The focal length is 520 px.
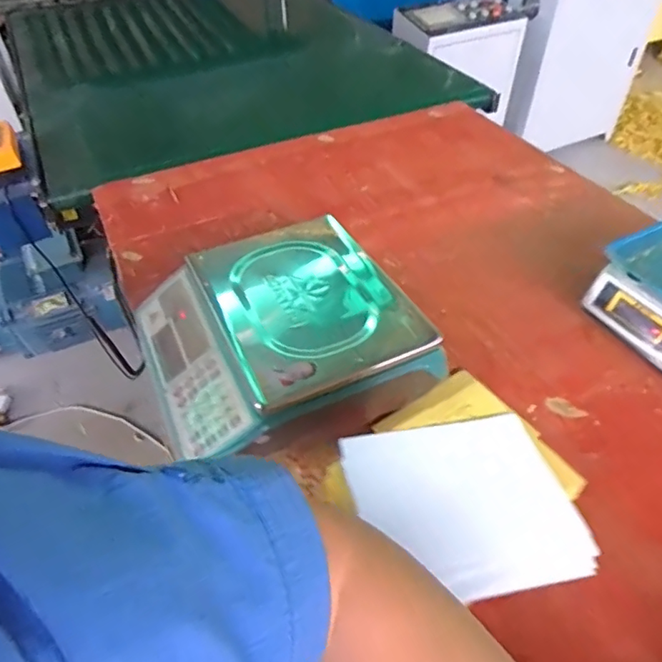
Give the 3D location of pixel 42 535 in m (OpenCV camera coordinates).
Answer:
(-0.097, 0.069, 0.177)

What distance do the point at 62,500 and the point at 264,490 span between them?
0.093 meters

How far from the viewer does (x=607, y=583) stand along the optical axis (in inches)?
19.61

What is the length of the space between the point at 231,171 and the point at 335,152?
0.220m

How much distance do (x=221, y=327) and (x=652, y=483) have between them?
1.688ft

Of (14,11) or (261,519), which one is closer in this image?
(261,519)

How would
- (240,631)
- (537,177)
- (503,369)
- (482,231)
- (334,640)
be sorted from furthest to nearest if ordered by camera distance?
(537,177) > (482,231) > (503,369) > (334,640) > (240,631)

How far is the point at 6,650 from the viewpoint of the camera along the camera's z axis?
0.492 ft

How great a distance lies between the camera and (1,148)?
924 mm

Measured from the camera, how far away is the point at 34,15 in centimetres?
162.0

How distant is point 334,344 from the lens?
1.910ft

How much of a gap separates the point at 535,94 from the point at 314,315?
7.567ft

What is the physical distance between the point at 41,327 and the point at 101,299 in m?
0.185

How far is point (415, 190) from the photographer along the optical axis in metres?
1.000

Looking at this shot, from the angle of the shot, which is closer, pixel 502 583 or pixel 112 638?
pixel 112 638

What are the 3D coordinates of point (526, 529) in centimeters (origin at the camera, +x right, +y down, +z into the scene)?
(14.3, 14.5, 38.2)

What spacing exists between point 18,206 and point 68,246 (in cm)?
43.4

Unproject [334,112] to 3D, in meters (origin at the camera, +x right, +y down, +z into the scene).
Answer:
(0.013, -0.850, 2.034)

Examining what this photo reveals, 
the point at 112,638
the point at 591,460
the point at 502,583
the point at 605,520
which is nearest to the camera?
the point at 112,638

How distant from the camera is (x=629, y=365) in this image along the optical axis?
69.7cm

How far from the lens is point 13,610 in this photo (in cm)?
15.7

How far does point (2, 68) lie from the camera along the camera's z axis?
1.282m

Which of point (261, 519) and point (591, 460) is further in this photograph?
point (591, 460)
